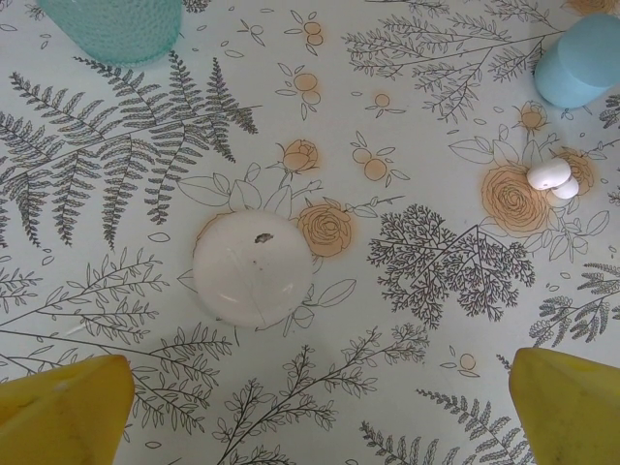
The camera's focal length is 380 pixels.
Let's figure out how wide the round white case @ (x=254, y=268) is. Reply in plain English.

Close to 0.049m.

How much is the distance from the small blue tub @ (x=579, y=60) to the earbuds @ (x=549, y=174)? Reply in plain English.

Roughly 0.068m in a straight line.

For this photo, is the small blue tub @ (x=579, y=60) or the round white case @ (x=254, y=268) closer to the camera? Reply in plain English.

The round white case is closer to the camera.

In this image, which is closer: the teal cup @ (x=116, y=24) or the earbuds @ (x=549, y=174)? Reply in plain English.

It's the teal cup.

